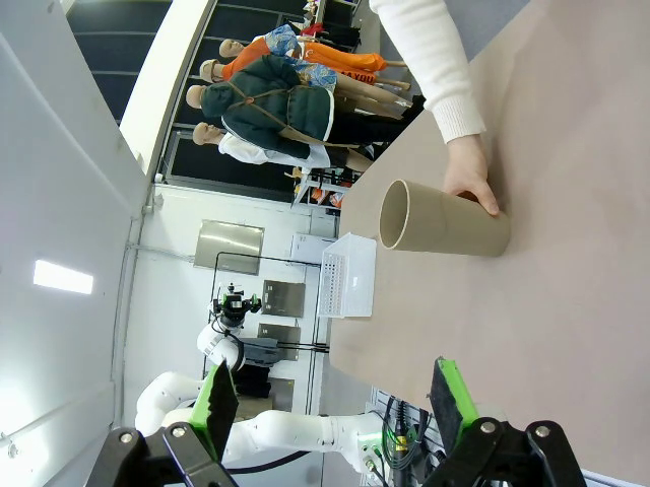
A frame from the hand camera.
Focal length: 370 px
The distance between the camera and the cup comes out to 405mm.
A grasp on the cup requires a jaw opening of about 71mm.
